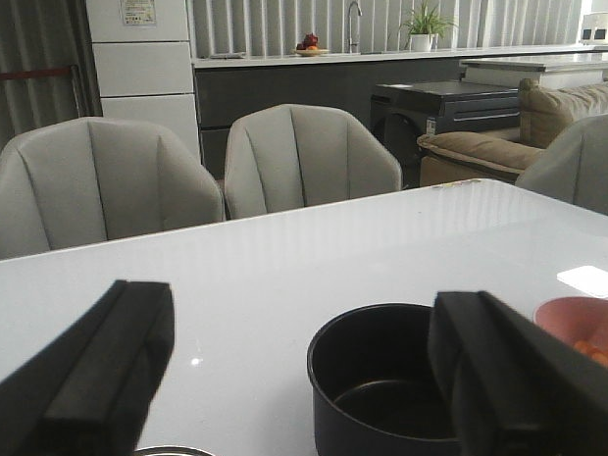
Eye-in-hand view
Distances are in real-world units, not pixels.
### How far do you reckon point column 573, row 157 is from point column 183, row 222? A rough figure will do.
It comes to 89 centimetres.

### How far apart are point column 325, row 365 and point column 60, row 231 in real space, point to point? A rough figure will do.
About 83 centimetres apart.

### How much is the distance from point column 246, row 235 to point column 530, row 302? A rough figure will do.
approx 46 centimetres

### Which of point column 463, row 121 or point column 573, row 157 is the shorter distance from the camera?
Point column 573, row 157, it seems.

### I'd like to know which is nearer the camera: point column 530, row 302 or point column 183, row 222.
Point column 530, row 302 is closer to the camera.

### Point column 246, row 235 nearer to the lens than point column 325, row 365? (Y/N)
N

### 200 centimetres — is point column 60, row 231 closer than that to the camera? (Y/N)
Y

